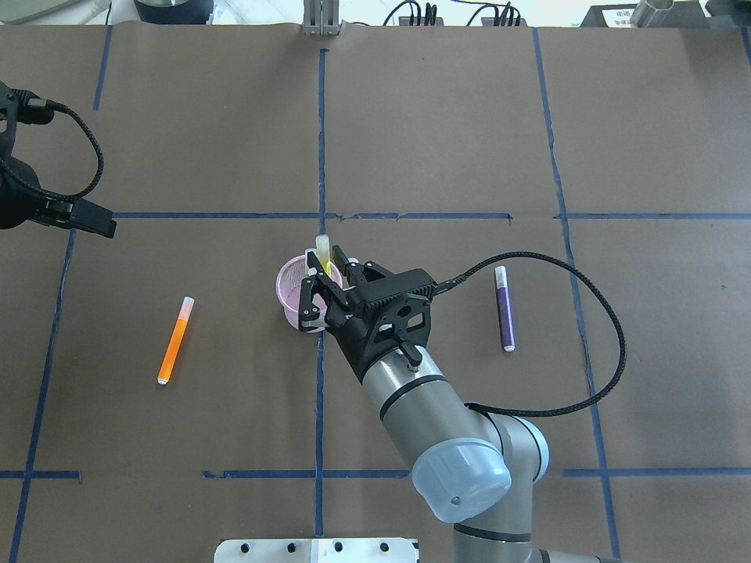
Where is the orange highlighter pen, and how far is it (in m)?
(188, 302), 0.837 m
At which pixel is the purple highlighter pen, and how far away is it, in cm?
(505, 313), 83.4 cm
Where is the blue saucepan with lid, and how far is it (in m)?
(153, 12), 1.102 m
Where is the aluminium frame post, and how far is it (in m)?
(321, 18), 0.992 m
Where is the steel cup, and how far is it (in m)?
(648, 13), 1.075 m
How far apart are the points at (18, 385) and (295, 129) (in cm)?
59.5
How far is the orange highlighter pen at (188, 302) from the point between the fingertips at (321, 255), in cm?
26.9
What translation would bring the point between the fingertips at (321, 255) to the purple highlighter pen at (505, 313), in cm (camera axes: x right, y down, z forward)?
27.7, 8.1, 15.4
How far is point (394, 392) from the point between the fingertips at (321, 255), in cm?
23.1
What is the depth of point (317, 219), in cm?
89.4
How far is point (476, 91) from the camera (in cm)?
98.7
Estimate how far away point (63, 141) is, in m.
0.939
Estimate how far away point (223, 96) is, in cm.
98.1
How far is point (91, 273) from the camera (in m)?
0.857
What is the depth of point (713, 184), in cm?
92.8
